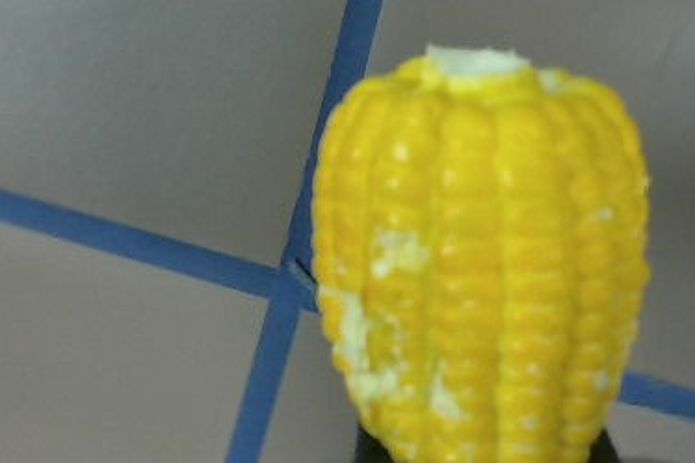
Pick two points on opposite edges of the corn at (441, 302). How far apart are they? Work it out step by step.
True size ≈ 4.6 cm
Opposite edges: (320, 305), (640, 299)
Size in the image = √((640 − 320)² + (305 − 299)²) = 320 px
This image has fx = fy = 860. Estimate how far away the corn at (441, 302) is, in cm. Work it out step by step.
Distance = focal length × true size ÷ size in the image = 860 × 4.6 ÷ 320 = 12.4 cm
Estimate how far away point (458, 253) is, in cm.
11.3
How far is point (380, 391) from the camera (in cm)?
12.1
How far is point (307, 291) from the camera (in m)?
0.259
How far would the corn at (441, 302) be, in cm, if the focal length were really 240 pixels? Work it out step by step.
Distance = focal length × true size ÷ size in the image = 240 × 4.6 ÷ 320 = 3.5 cm
